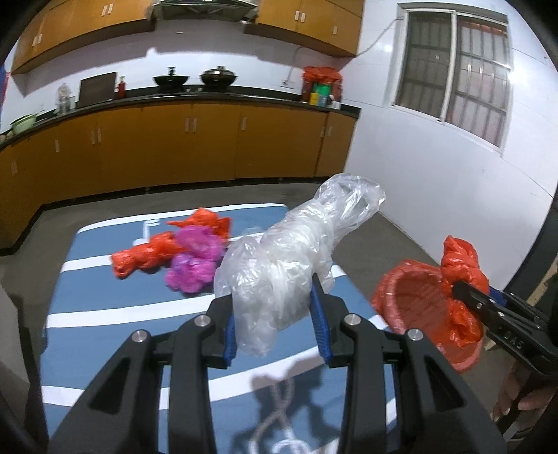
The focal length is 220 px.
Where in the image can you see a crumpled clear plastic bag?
(289, 251)

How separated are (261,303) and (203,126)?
5.198 ft

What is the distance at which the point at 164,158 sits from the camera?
1371 millimetres

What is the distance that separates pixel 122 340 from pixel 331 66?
275.7 centimetres

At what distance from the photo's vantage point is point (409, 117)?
1.32 m

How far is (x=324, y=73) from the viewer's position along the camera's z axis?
176.5cm

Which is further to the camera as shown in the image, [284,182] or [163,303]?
[284,182]

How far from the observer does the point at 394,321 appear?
29.3cm

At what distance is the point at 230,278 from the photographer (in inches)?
3.97

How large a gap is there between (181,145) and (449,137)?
77.13 inches

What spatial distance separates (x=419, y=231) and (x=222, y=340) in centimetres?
178.0

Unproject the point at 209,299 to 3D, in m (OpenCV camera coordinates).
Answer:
(-0.101, 0.107, 0.296)

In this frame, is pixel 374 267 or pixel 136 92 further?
pixel 136 92

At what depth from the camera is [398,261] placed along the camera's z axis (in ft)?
4.14

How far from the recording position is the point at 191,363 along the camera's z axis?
0.05 metres

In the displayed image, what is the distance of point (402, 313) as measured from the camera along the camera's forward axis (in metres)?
0.47

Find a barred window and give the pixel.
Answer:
(456, 73)

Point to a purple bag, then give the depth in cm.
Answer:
(195, 262), 29.5 cm

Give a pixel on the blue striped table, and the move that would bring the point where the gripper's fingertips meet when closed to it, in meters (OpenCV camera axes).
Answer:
[104, 314], offset (-0.258, 0.093, 0.091)

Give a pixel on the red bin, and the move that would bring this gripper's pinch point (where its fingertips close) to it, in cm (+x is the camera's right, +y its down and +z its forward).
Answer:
(411, 296), offset (34.3, 14.1, 32.1)

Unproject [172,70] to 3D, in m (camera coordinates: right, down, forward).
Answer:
(-0.797, -1.189, 1.146)

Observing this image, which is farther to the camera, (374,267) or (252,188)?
(252,188)
